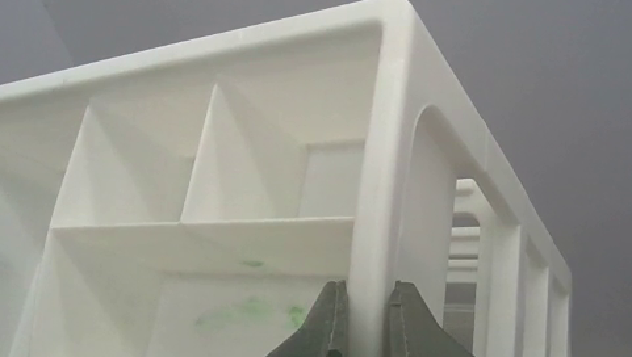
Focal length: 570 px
Order point [50, 145] and point [607, 33] by distance to the camera: which is closest?
A. point [50, 145]
B. point [607, 33]
A
Is distance camera to point [243, 9] smaller than 35 cm?
A. Yes
B. No
B
Need depth of point [97, 1] from the camera.
A. 58.5 cm
B. 85.7 cm
B
How far back from the lens is point [623, 13]?
A. 31.9 cm
B. 14.0 cm
C. 21.1 cm
D. 48.3 cm
D
Tell me the distance between the camera and point [506, 3].
A. 113.2 cm
B. 53.8 cm
C. 78.1 cm
B
Between point [308, 328] and point [97, 1], what's the distance?
A. 39.7 cm
B. 8.5 cm
C. 85.5 cm
D. 18.4 cm
C
